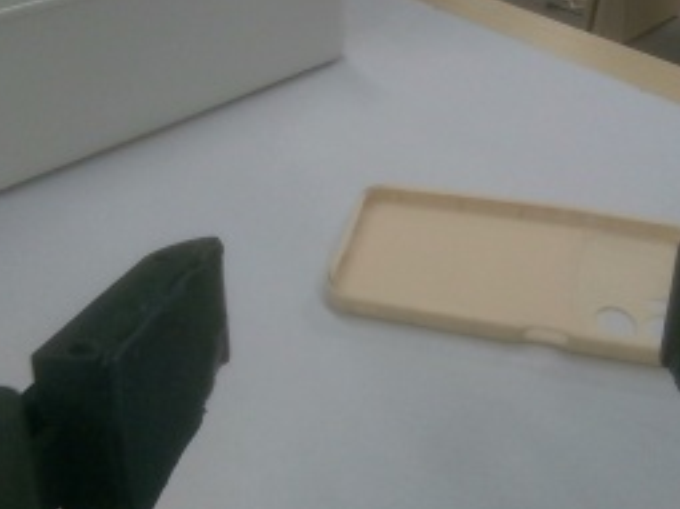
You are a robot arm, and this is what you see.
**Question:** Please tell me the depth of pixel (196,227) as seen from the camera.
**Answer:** 30.8 centimeters

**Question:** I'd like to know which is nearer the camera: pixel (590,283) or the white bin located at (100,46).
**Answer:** pixel (590,283)

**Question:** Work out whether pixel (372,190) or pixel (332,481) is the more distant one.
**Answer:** pixel (372,190)

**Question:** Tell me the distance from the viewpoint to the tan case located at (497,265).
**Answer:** 27.0 centimeters

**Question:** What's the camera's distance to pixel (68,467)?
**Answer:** 6.9 centimeters

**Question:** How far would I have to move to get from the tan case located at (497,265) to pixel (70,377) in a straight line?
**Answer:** 23.0 centimeters

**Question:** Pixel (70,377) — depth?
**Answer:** 6.5 centimeters

